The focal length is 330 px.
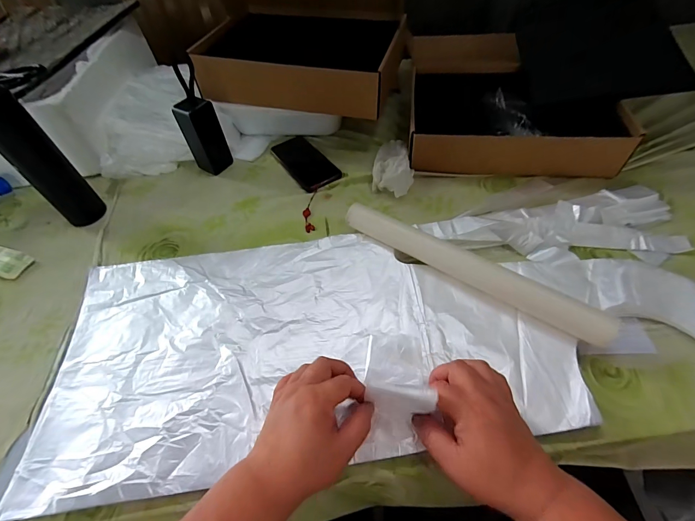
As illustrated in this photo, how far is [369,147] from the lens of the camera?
69.4 cm

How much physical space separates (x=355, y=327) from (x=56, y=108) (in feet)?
2.067

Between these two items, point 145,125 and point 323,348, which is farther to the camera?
point 145,125

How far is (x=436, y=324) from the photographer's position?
42.2 centimetres

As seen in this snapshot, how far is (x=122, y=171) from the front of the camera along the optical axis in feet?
2.002

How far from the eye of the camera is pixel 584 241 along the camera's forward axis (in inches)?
19.87

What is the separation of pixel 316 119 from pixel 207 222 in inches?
13.30

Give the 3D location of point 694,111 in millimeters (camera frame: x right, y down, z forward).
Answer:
(690, -297, 665)

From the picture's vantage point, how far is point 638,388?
375mm

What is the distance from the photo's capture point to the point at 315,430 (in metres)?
0.295

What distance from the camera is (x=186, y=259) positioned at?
518 mm

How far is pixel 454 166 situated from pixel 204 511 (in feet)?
2.047

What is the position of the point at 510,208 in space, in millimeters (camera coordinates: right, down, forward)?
(265, -84, 545)

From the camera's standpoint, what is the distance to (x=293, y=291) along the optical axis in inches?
18.37

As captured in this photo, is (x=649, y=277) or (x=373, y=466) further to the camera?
(x=649, y=277)

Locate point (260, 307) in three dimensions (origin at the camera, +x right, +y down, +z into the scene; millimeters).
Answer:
(-117, 63, 454)

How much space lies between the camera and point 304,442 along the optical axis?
0.287 meters

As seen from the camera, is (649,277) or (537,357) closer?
(537,357)

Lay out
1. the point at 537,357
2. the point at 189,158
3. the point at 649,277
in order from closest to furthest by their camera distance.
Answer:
1. the point at 537,357
2. the point at 649,277
3. the point at 189,158

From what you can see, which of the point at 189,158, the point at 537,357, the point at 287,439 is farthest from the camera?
the point at 189,158

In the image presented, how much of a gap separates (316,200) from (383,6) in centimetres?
40.8

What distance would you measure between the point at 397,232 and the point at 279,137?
40.9 cm

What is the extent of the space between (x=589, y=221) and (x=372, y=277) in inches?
13.56
